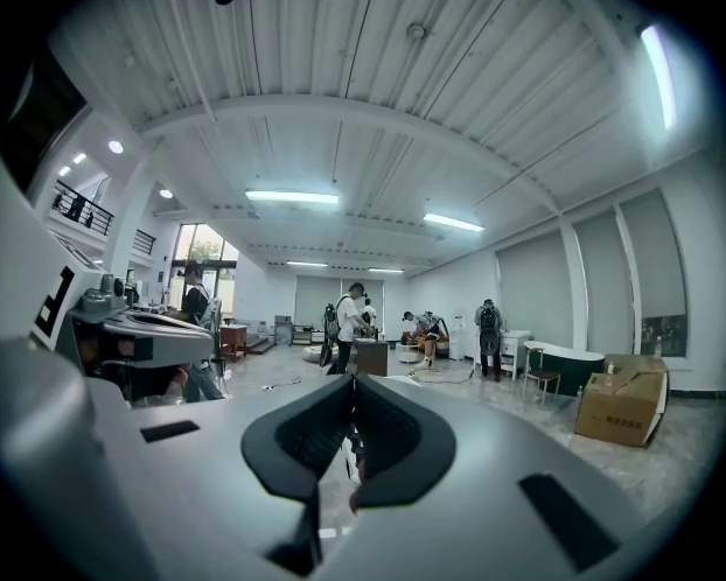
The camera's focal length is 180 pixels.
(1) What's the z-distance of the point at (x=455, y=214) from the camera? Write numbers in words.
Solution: nine feet
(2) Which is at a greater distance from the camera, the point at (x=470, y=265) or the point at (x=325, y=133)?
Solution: the point at (x=470, y=265)
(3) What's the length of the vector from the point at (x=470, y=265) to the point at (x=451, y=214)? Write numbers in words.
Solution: six feet
